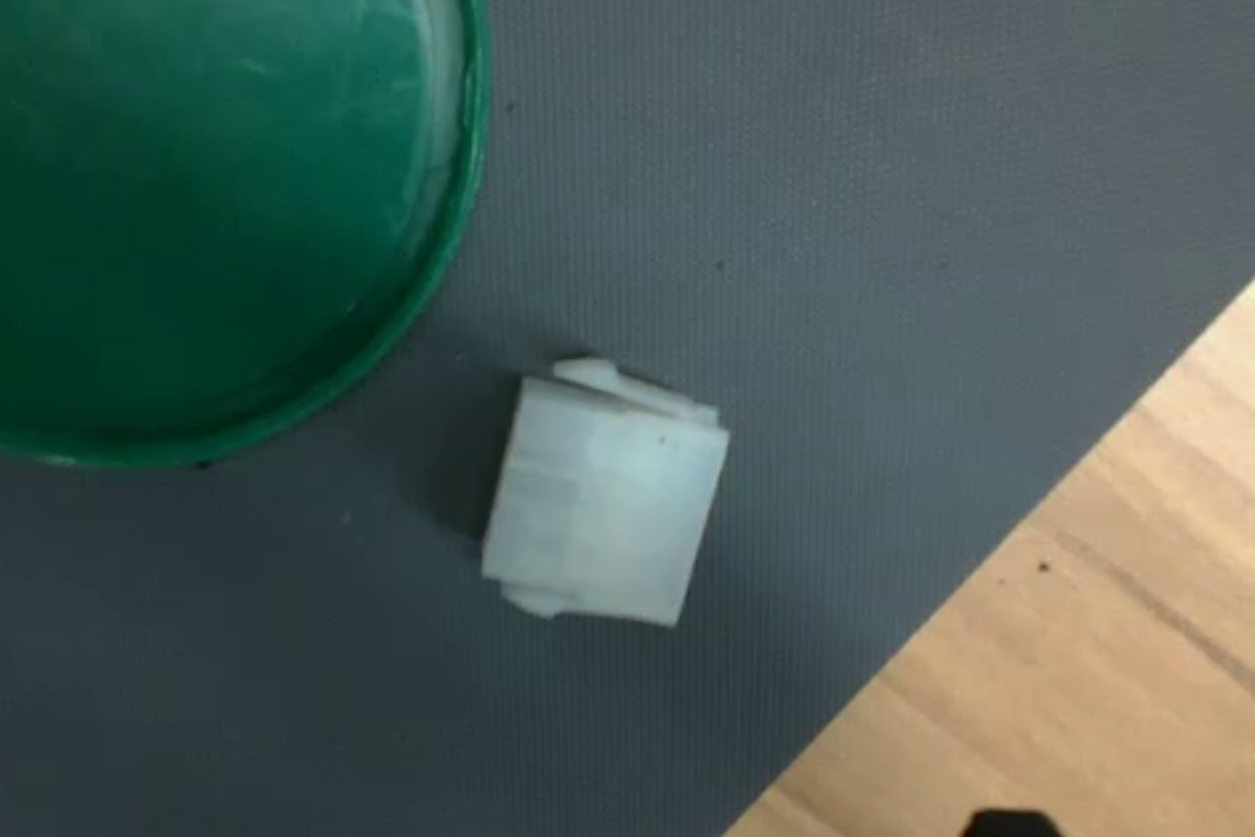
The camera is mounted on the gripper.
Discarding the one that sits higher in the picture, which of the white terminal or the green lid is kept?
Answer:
the white terminal
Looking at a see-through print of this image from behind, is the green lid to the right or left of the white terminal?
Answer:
right
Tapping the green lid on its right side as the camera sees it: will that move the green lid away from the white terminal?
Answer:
yes
